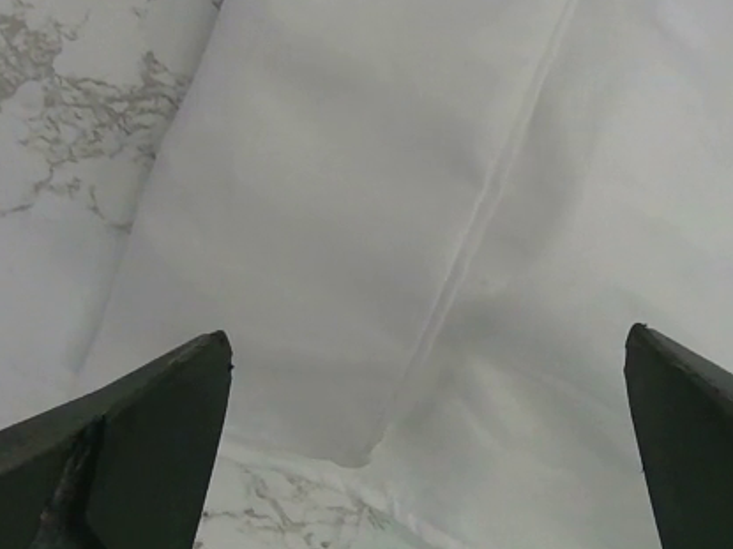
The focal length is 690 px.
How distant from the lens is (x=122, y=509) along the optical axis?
101mm

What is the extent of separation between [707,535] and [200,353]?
0.09 meters

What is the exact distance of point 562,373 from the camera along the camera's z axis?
24.2 centimetres

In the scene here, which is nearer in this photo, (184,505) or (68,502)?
(68,502)

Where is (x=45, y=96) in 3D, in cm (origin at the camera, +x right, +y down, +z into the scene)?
(-9.8, -5.5, 22.0)

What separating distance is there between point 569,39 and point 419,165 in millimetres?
62

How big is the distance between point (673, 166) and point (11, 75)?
211mm

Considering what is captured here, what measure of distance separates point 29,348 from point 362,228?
0.12 metres

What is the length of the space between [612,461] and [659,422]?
0.14 meters

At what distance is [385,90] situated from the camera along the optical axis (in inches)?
8.57

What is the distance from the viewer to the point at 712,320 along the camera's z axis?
0.24m

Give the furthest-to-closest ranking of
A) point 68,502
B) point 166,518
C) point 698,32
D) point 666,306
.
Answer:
point 666,306 → point 698,32 → point 166,518 → point 68,502

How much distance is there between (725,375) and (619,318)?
13.2 centimetres

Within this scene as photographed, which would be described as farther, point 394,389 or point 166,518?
point 394,389

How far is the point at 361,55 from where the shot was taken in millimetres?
215

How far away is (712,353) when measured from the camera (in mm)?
240

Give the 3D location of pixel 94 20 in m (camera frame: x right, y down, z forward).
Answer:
(-0.081, -0.077, 0.214)

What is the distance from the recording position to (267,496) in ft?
0.84

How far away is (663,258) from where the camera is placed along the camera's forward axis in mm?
231

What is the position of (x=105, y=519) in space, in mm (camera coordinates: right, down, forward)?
(-35, 33, 96)

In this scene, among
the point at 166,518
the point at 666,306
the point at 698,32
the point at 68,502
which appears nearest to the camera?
the point at 68,502

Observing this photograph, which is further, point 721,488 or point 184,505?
point 184,505

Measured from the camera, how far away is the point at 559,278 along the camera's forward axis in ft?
0.76
